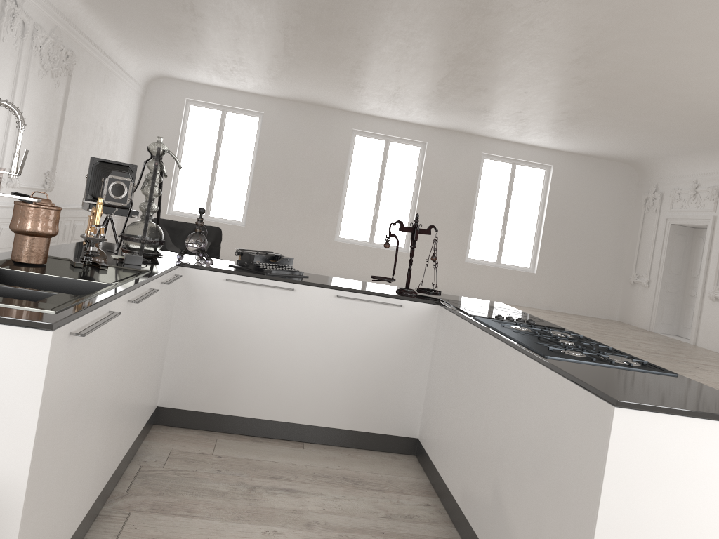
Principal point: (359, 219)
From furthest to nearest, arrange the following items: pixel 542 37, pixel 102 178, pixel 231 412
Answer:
1. pixel 542 37
2. pixel 102 178
3. pixel 231 412

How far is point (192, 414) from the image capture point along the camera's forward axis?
337 centimetres

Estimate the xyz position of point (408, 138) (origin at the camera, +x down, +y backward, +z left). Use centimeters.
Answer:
(-189, -1446, -114)

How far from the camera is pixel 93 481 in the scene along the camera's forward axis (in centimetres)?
216

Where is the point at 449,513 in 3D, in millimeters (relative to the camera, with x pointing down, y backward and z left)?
(1338, -2827, -408)

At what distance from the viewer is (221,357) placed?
3386 mm

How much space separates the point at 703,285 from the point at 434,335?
427 inches

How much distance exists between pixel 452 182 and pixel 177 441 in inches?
472

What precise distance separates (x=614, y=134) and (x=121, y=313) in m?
11.6

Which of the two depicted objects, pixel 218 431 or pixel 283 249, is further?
pixel 283 249

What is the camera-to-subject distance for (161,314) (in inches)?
118

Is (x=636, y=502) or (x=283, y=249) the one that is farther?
(x=283, y=249)

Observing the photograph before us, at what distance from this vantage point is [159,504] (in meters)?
2.50

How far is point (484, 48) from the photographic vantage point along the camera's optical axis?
26.8ft

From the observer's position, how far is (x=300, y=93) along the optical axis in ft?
43.0

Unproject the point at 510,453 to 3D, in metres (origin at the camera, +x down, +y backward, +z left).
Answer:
(0.86, -2.28, -0.55)

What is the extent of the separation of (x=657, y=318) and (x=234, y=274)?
12.7 meters

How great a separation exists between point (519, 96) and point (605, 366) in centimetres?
873

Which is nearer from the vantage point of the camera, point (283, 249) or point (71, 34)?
point (71, 34)

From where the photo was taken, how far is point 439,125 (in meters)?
14.1

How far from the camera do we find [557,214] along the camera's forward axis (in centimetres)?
1492

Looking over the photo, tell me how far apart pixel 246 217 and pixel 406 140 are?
416 cm

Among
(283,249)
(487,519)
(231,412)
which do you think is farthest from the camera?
(283,249)
